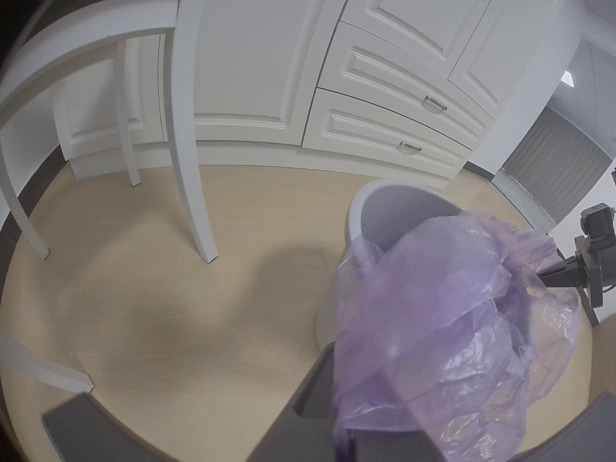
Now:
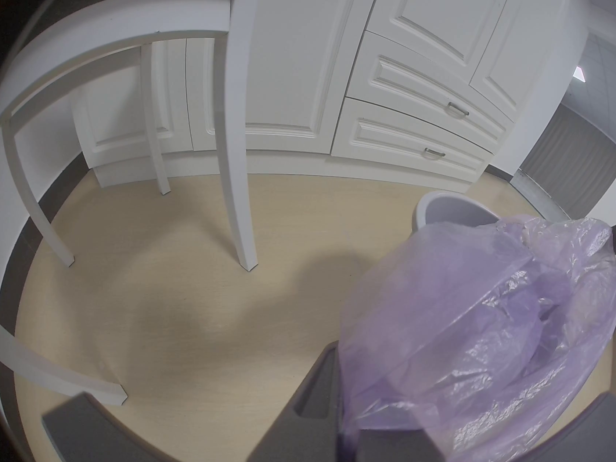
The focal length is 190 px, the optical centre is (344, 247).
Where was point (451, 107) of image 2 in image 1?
[429, 101]
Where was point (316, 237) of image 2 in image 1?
[280, 229]
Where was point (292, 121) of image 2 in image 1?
[262, 112]
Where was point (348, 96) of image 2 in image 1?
[319, 86]
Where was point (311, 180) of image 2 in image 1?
[282, 172]
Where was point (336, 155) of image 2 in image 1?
[308, 147]
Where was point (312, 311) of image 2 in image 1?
[270, 304]
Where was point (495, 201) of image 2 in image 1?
[474, 198]
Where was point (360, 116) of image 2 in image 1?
[333, 107]
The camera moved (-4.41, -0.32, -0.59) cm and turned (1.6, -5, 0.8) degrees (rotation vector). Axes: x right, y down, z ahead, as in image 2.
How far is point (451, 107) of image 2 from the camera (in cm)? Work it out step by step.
Match in image 1: (429, 101)
Lens distortion: too large to triangulate
Depth ≈ 49.7 cm
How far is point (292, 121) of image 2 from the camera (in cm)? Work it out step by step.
Match in image 1: (262, 112)
Lens distortion: too large to triangulate
Depth ≈ 44.5 cm
